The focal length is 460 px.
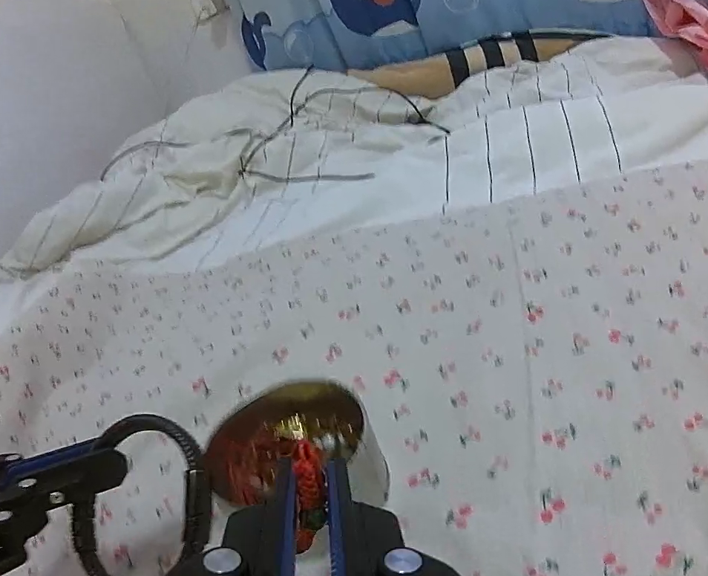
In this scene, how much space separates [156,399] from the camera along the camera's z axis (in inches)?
13.99

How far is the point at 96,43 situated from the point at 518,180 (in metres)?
1.055

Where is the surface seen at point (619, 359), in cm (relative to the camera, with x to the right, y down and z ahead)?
(16.0, 3.6, 23.9)

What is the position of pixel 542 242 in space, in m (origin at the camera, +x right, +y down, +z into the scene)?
(0.157, -0.042, 0.359)

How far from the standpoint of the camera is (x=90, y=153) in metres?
0.873

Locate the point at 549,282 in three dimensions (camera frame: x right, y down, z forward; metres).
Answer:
(0.147, -0.008, 0.323)

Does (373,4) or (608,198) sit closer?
(608,198)

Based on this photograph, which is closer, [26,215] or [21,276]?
[21,276]

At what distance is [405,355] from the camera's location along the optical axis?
1.061ft

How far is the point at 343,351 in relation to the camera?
0.353 m

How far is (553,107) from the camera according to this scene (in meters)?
0.534

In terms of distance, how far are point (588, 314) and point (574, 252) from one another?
0.248 feet

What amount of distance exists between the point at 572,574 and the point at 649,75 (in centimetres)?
81.6

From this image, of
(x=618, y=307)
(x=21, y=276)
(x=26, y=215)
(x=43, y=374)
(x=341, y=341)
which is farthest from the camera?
(x=26, y=215)

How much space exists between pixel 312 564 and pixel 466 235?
308mm

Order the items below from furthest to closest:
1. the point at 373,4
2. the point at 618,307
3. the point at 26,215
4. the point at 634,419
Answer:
1. the point at 373,4
2. the point at 26,215
3. the point at 618,307
4. the point at 634,419

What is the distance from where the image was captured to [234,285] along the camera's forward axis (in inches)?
20.48

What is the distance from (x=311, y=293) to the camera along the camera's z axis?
42.1 cm

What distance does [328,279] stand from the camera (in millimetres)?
438

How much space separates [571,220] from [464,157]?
8.75 inches

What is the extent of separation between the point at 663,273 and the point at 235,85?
3.155 ft

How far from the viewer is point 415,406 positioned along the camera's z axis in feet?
0.914

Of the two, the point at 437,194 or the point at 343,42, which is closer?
the point at 437,194
